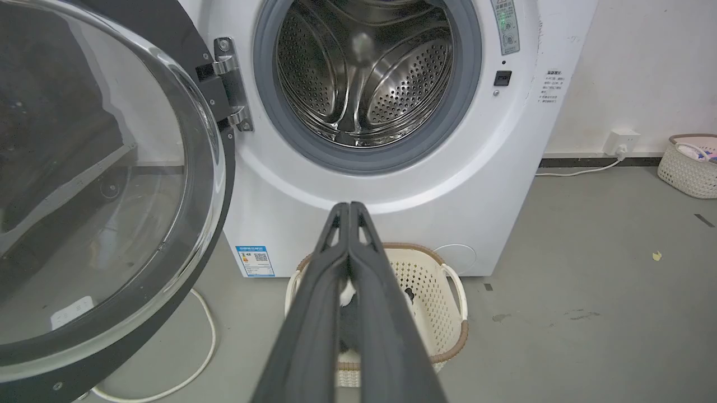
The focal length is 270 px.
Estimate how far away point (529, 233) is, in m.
0.797
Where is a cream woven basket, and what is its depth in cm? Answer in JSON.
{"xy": [419, 266], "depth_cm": 57.5}
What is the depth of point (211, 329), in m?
0.591
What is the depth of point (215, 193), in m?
0.309
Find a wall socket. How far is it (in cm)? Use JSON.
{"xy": [623, 136], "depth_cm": 95.2}
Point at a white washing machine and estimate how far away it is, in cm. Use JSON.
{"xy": [444, 149], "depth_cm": 47.1}
